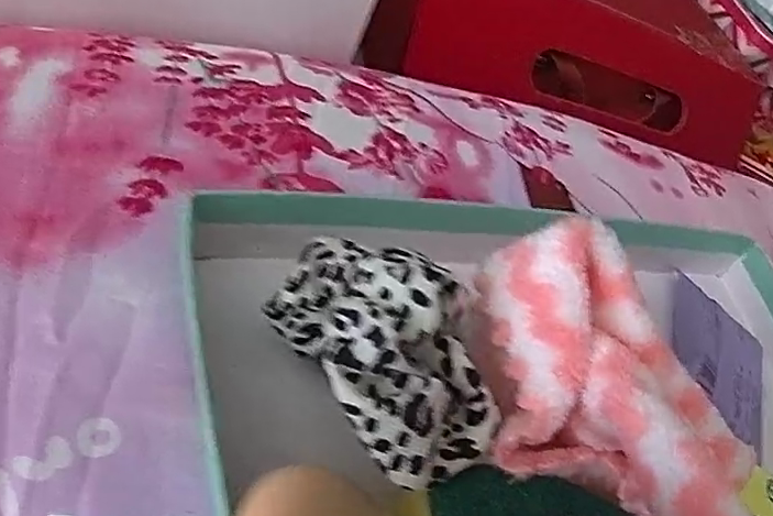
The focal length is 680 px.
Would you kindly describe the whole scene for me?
A shallow, teal-rimmed box sits on a pink and lilac cloth with a floral print. Inside it are a spotted black-and-white fabric item, a fluffy pink-and-white one, something dark green and a purple card-like piece. A red container with an oval cutout handle stands behind the box.
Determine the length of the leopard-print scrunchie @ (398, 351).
0.077 m
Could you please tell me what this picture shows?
The picture shows a shallow box with a teal rim holding a black-and-white spotted piece of fabric, a fluffy pink-and-white piece of fabric and a few other items, on a pink floral surface.
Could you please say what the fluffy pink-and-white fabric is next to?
It is next to the black-and-white spotted fabric item.
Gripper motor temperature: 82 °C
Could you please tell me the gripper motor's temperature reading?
82 °C
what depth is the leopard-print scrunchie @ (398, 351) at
0.152 m
